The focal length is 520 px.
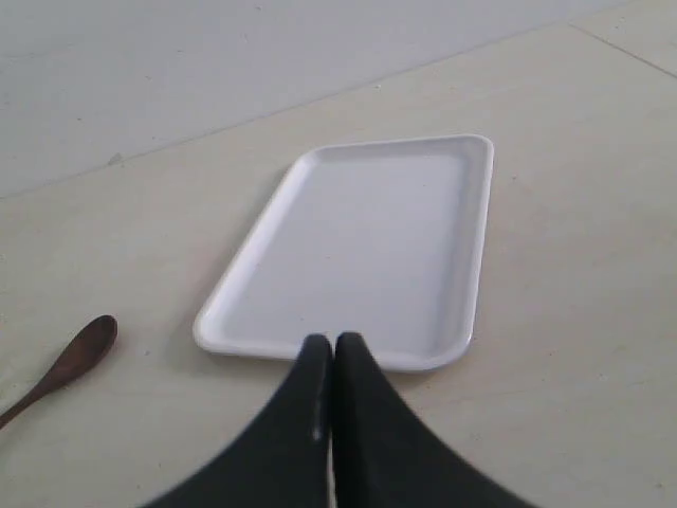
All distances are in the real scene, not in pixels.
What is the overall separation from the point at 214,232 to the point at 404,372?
0.819ft

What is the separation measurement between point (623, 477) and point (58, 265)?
1.615 feet

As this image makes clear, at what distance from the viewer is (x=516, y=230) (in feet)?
1.243

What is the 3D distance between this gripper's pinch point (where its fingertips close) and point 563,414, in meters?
0.195

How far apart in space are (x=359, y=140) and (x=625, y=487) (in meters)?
0.396

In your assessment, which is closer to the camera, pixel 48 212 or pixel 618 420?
pixel 618 420

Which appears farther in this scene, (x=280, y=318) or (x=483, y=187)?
(x=483, y=187)

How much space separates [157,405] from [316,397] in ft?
0.955

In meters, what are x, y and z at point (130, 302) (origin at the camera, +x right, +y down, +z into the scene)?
(-0.171, 0.059, 0.437)

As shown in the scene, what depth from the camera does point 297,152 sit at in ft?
1.864

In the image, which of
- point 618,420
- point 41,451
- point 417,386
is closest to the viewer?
point 618,420

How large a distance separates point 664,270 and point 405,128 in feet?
0.952

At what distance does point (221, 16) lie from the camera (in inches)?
23.44

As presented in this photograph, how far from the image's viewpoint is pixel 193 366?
0.361 metres

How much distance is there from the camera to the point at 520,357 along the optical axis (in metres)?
0.297

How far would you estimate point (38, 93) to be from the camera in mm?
609

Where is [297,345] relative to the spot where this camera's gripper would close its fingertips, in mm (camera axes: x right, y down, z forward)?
(-25, 44, 228)

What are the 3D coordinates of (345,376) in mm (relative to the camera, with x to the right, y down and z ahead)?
(2, 27, 96)

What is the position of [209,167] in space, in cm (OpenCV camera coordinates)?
(-14.3, -7.2, 59.4)

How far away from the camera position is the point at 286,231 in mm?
455

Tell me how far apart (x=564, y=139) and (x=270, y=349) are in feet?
1.010

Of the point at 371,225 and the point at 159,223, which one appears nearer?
the point at 371,225

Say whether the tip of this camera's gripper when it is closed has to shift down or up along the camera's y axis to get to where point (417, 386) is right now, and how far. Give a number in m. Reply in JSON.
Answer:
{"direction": "down", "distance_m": 0.057}

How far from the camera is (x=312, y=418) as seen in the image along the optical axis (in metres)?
0.082

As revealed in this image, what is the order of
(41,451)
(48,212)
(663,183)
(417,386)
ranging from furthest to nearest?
(48,212) > (663,183) > (41,451) > (417,386)

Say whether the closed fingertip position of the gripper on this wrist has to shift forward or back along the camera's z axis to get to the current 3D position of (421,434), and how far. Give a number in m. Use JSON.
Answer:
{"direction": "back", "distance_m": 0.042}

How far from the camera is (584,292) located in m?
0.321
